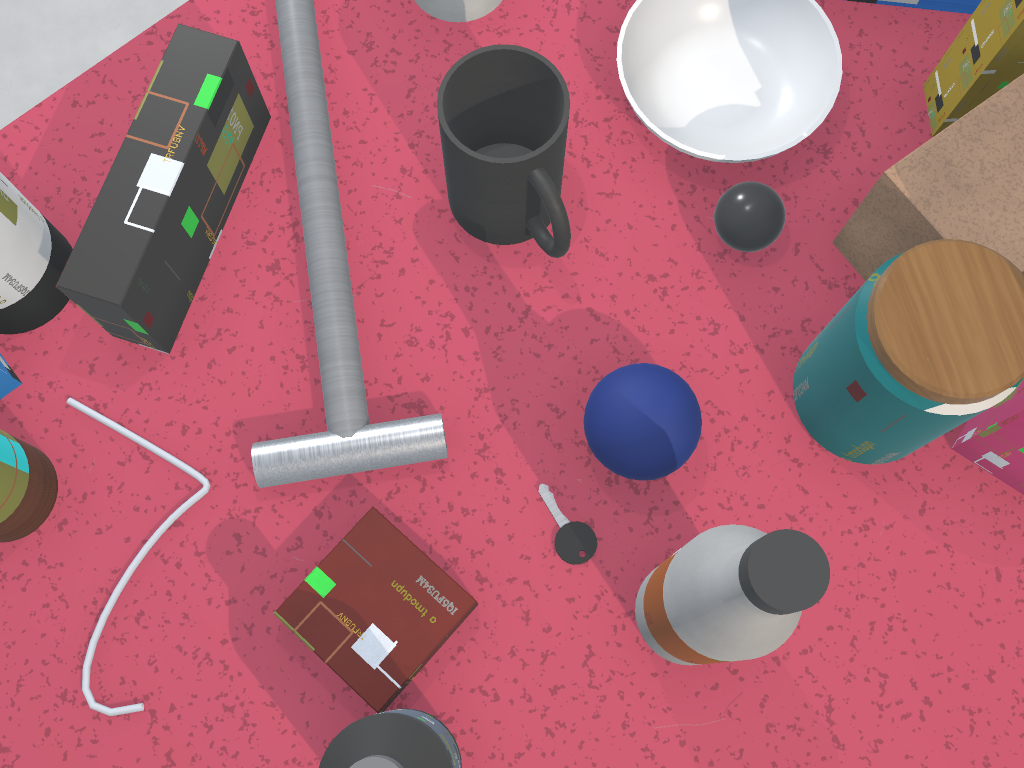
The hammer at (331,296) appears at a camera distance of 63.7 cm.
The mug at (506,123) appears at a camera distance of 66.4 cm.
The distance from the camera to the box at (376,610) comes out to 58.6 cm.
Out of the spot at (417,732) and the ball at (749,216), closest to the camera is the spot at (417,732).
